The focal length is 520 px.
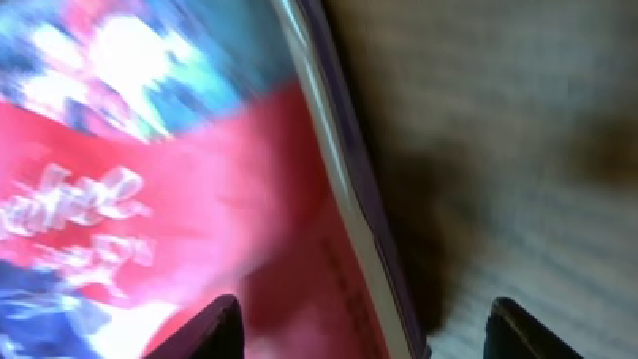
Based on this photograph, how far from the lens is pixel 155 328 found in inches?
4.57

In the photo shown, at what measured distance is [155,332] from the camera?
116mm

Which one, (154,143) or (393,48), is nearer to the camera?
(154,143)

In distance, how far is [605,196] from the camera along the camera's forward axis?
11.3 centimetres

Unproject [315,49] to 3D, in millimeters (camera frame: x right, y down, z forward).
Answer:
(-1, -28, 111)

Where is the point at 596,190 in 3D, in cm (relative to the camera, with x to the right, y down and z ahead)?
(6.4, 0.3, 11.4)

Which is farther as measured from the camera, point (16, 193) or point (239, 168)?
point (16, 193)

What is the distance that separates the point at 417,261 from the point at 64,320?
3.55 inches

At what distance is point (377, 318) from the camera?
11.7cm

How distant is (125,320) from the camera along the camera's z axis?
0.121 meters

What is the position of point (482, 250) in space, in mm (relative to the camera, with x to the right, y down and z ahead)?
(43, 18, 133)

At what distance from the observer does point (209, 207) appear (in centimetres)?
10.4

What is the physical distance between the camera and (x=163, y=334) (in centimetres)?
11.5

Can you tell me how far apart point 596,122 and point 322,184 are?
63 millimetres

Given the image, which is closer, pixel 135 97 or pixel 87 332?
pixel 135 97

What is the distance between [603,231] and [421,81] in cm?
5.6

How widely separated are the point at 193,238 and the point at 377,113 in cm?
5.9

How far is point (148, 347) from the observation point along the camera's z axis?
0.118 meters

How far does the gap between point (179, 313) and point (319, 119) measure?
50 mm

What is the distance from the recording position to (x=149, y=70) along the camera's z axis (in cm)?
10.1

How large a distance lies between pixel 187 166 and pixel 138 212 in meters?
0.017
